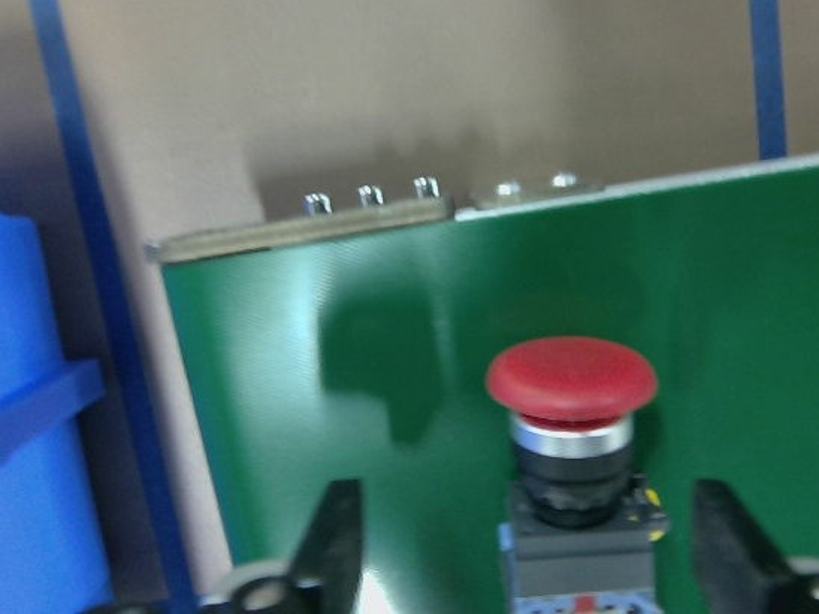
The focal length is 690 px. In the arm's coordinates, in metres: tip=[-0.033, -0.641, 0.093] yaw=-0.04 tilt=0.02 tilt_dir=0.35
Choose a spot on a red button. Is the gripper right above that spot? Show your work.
Red button: at (556, 381)
Going straight down, the gripper lands at: (528, 468)
Error right in the image ≈ 0.007 m
Error up in the image ≈ 0.023 m
Image right, in the arm's axes = (cos(yaw), sin(yaw)) = (cos(-0.04), sin(-0.04)) = (0.999, -0.040)
Image up, in the arm's axes = (-sin(yaw), cos(yaw)) = (0.040, 0.999)
Move = error right × image right + error up × image up = 0.007 × (0.999, -0.040) + 0.023 × (0.040, 0.999) = (0.008, 0.023) m
Goal = tip + move = (-0.033, -0.641) + (0.008, 0.023) = (-0.025, -0.618) m
Distance to move = √(0.008² + 0.023²) = 0.024 m
Lined up (within 0.02 m)? 0.024 ≥ 0.02, so no
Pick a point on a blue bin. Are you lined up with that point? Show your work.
Blue bin: at (54, 569)
Going straight down, the gripper lands at: (528, 468)
Error right in the image ≈ -0.155 m
Error up in the image ≈ -0.050 m
Image right, in the arm's axes = (cos(yaw), sin(yaw)) = (cos(-0.04), sin(-0.04)) = (0.999, -0.040)
Image up, in the arm's axes = (-sin(yaw), cos(yaw)) = (0.040, 0.999)
Move = error right × image right + error up × image up = -0.155 × (0.999, -0.040) + (-0.050) × (0.040, 0.999) = (-0.157, -0.044) m
Goal = tip + move = (-0.033, -0.641) + (-0.157, -0.044) = (-0.190, -0.685) m
Distance to move = √((-0.157)² + (-0.044)²) = 0.163 m
Lined up (within 0.02 m)? 0.163 ≥ 0.02, so no
